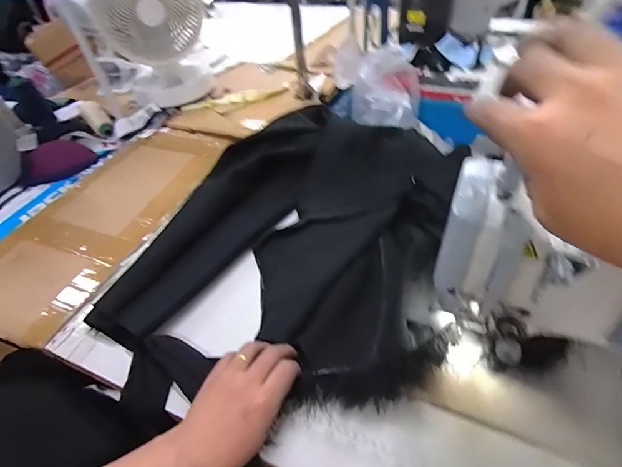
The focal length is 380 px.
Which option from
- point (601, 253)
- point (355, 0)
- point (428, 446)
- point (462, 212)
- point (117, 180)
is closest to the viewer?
point (601, 253)

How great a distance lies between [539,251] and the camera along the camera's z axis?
267mm

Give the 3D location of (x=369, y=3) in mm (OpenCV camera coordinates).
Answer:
(142, -554, 908)

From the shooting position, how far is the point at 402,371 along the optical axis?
16.06 inches

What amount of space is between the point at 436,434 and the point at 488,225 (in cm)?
22.8

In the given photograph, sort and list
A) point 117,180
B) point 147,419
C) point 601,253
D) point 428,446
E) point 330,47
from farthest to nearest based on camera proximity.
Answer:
1. point 330,47
2. point 117,180
3. point 147,419
4. point 428,446
5. point 601,253

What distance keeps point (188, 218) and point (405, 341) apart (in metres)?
0.392

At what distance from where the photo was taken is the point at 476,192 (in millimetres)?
295

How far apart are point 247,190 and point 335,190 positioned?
0.148 meters

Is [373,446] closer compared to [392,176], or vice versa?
[373,446]

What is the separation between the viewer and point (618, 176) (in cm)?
15.6

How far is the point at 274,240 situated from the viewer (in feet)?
1.868

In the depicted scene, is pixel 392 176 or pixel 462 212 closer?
pixel 462 212

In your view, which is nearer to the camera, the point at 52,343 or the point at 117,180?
the point at 52,343

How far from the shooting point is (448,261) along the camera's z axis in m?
0.320

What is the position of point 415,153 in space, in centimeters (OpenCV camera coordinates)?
(17.1, -13.1, 61.5)

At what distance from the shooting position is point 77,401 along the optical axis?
59.6 cm

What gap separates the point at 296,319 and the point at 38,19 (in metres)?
1.369

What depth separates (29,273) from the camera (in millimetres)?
598

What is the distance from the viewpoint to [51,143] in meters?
0.806

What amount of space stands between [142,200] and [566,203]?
2.552ft

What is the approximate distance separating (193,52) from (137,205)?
21.77 inches

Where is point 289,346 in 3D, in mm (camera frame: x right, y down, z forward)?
(-25, 129, 431)
